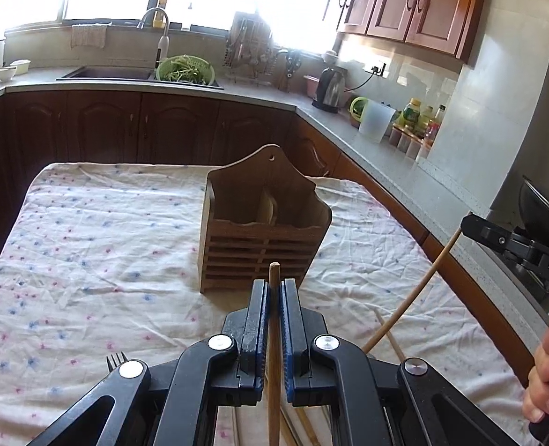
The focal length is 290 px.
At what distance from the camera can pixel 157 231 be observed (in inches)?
16.86

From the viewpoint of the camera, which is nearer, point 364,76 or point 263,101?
point 263,101

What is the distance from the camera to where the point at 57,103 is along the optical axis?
0.91 m

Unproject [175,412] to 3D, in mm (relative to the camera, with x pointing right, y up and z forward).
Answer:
(-21, -41, 50)

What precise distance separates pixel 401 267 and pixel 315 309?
233 millimetres

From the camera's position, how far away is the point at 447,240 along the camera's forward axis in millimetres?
581

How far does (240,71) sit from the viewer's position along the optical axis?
147.9 centimetres

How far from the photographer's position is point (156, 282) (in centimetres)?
35.1

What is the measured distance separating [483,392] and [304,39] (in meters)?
2.12

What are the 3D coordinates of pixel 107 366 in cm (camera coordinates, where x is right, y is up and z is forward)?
(-17.2, -15.0, 23.6)

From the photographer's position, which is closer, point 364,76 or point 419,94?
point 419,94

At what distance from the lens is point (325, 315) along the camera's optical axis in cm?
38.5

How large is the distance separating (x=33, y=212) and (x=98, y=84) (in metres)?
0.86

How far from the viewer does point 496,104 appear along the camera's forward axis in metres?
0.68

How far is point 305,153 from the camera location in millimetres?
1224

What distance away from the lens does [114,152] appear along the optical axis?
1153 millimetres

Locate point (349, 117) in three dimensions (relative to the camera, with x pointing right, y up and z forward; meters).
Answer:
(0.391, 0.545, 1.395)

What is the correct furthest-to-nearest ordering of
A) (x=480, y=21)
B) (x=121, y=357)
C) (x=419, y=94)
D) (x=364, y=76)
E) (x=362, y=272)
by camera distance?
(x=364, y=76) → (x=419, y=94) → (x=480, y=21) → (x=362, y=272) → (x=121, y=357)

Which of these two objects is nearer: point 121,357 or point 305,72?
point 121,357

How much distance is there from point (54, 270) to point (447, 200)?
0.98m

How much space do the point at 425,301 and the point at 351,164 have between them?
578 mm

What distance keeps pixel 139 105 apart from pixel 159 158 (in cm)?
27.5

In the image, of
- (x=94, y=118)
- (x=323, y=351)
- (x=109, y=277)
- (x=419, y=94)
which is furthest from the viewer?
(x=419, y=94)
